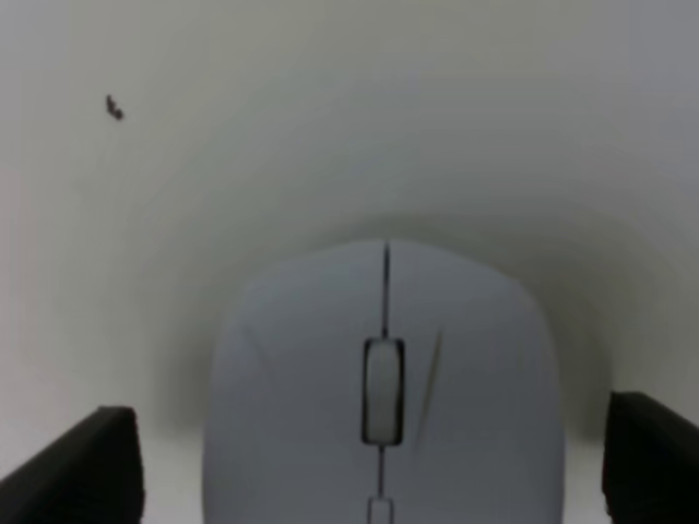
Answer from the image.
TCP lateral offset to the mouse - Right by 0.1 inches
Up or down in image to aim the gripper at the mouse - Up
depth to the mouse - 4.2 inches
